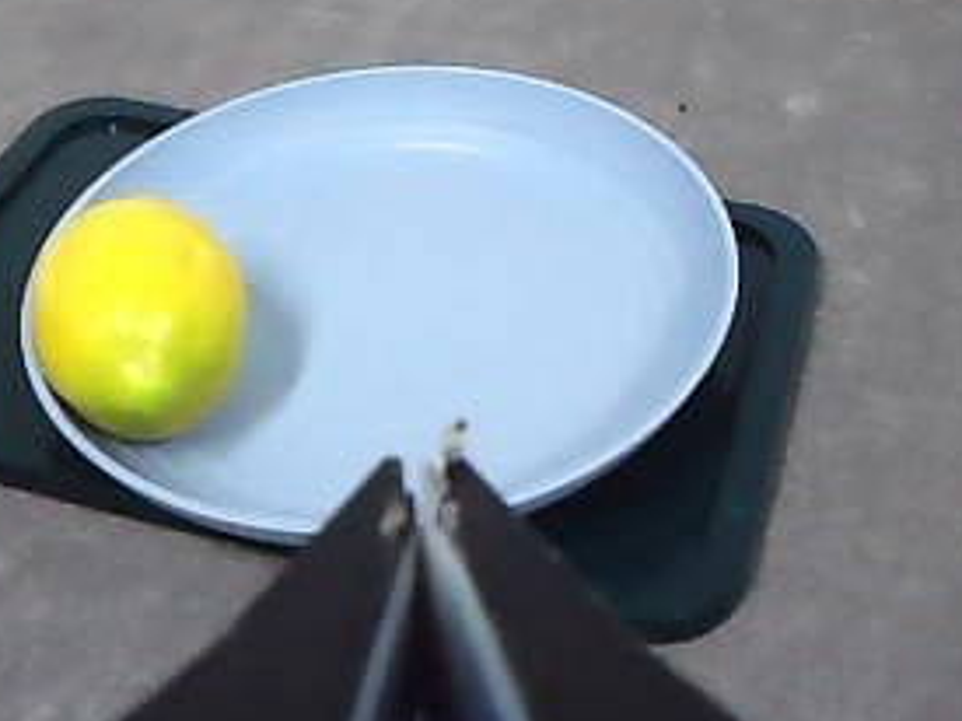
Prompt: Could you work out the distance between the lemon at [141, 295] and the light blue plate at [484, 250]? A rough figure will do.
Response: 12 centimetres.

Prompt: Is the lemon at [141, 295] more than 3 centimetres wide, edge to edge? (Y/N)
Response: Y.

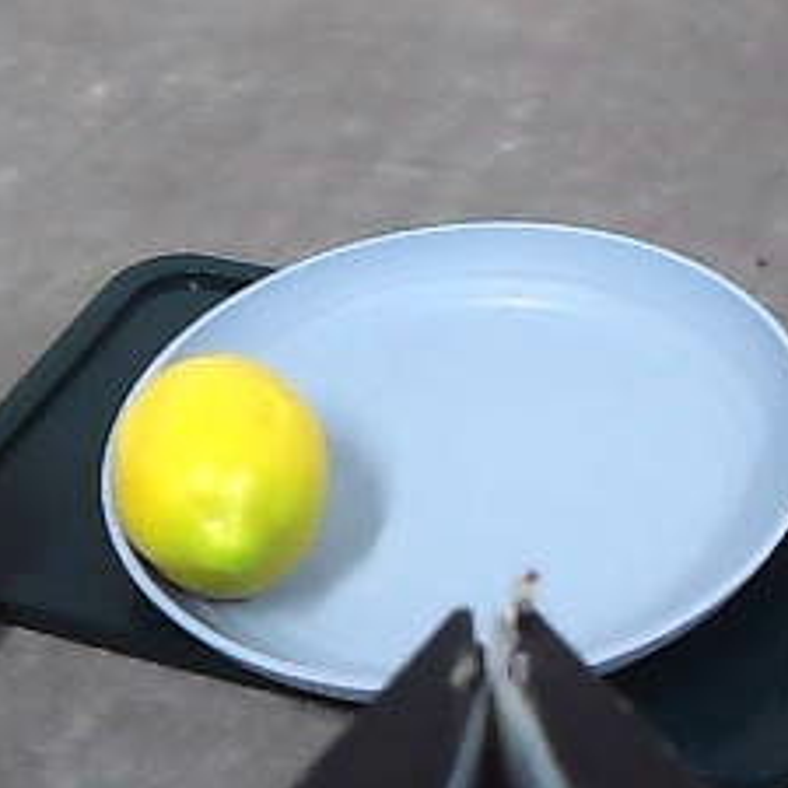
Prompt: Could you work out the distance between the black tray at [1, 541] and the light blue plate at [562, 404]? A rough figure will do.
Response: 17 centimetres.

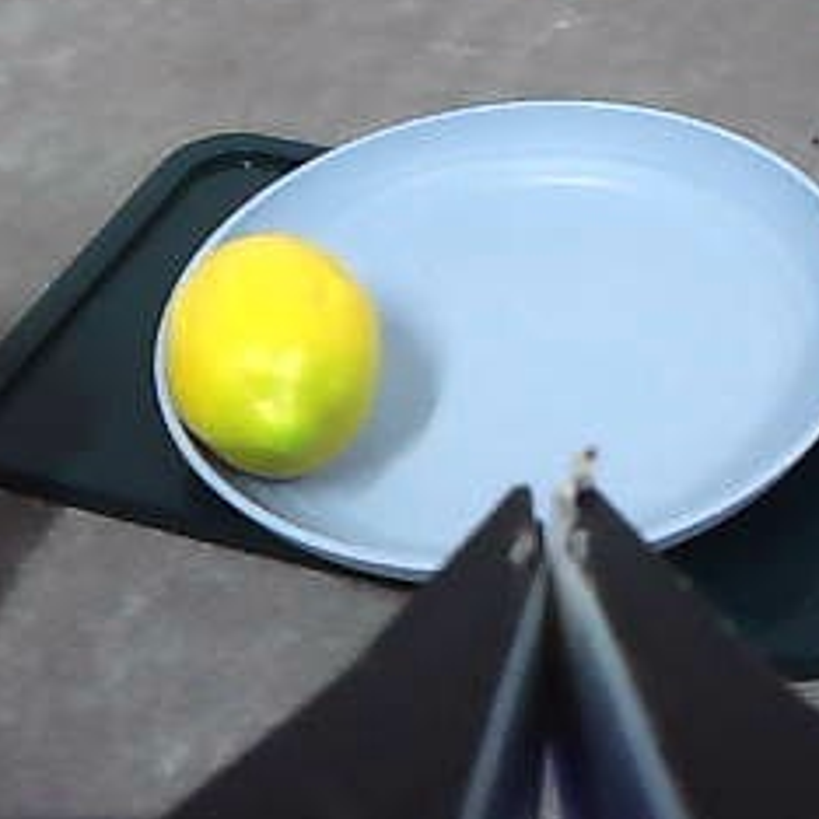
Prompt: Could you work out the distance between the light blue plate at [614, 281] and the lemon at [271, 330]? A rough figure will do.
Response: 12 centimetres.

